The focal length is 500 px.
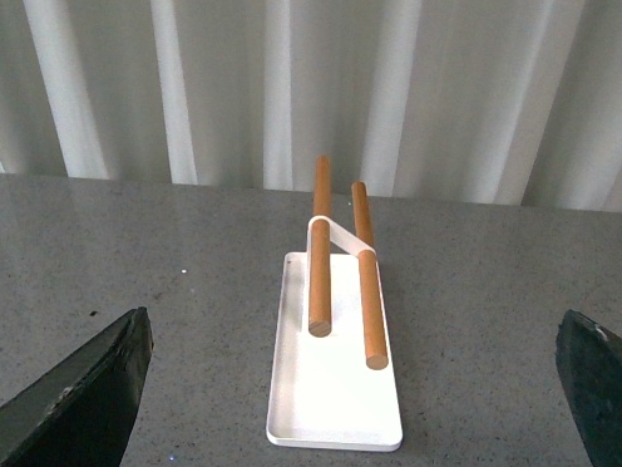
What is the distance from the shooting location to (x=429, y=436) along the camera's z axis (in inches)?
16.02

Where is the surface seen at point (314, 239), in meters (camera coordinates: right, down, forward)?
(0.002, 0.004, 0.390)

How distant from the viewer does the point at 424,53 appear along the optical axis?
625 millimetres

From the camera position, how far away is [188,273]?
573 mm

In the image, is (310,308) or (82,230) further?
(82,230)

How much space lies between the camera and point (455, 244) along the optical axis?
0.658 m

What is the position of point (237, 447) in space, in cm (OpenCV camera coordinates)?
(-5.7, 16.6, 38.9)

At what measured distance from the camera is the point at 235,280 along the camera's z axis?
0.564 metres

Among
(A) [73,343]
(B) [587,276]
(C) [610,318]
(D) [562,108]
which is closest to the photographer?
(A) [73,343]

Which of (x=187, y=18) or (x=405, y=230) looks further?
(x=405, y=230)

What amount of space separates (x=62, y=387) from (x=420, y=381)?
1.382ft

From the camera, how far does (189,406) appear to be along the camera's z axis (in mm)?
418

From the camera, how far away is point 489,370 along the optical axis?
472mm

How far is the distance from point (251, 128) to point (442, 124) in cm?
27.3

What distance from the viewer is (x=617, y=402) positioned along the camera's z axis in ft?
0.275

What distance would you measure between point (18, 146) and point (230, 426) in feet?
1.954

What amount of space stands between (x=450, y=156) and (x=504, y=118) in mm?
93

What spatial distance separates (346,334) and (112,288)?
0.852 ft

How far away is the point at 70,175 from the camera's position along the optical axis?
2.525ft

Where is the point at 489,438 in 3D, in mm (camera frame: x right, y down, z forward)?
(145, 166, 408)

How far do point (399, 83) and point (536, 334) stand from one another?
13.62 inches

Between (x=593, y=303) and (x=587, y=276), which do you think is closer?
(x=593, y=303)

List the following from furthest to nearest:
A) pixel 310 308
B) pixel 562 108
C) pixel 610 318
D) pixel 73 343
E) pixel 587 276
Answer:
pixel 562 108 → pixel 587 276 → pixel 610 318 → pixel 73 343 → pixel 310 308
